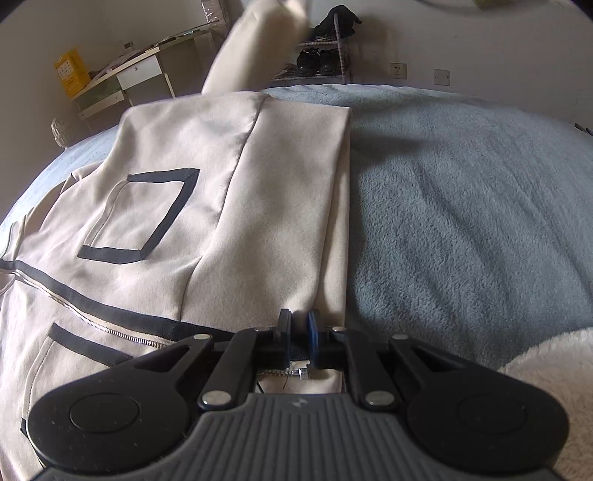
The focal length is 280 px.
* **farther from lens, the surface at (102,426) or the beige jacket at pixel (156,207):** The beige jacket at pixel (156,207).
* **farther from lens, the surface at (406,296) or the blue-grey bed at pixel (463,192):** The blue-grey bed at pixel (463,192).
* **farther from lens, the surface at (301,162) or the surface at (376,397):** The surface at (301,162).
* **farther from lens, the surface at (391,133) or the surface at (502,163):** The surface at (391,133).
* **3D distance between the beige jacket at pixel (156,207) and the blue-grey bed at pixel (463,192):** 28 cm.
